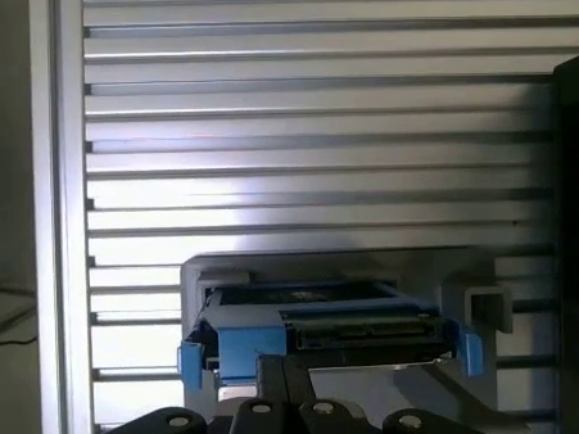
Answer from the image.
**Question:** please estimate depth for the disk at pixel [347, 335]
Give it in inches. Format: JSON
**Answer:** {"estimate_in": 8}

**Question:** please estimate depth for the fixture at pixel [321, 265]
Give it in inches. Format: JSON
**Answer:** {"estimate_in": 14}

**Question:** please estimate depth for the spot at pixel [76, 3]
Give it in inches. Format: JSON
**Answer:** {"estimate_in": 13}

**Question:** please estimate depth for the spot at pixel [122, 340]
Give it in inches. Format: JSON
**Answer:** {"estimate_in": 14}

